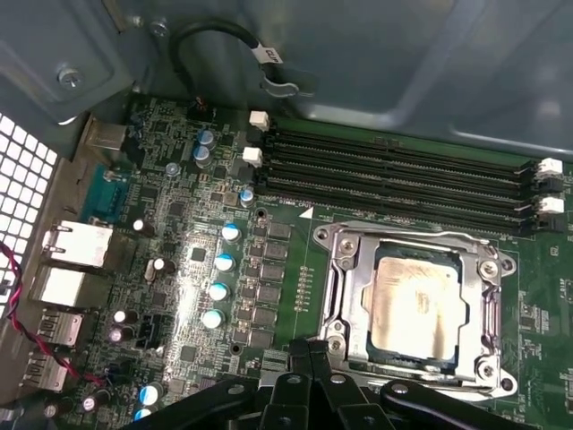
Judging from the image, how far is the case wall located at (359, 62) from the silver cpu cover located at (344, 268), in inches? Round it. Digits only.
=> 4
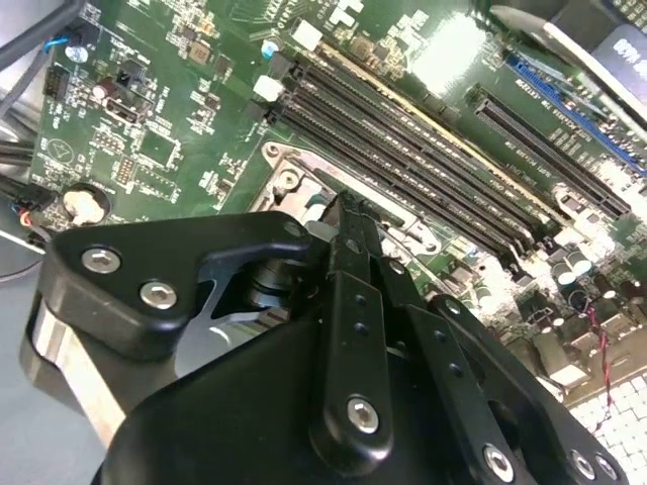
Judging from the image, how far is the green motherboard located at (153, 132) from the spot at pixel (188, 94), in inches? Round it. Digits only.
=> 1
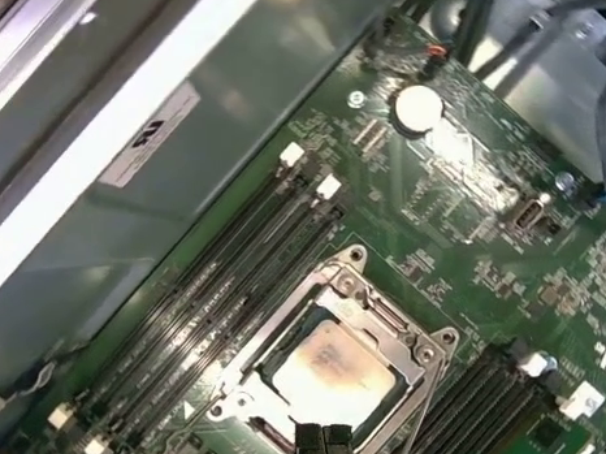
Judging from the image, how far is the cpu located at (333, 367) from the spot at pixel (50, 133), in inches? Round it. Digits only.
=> 7
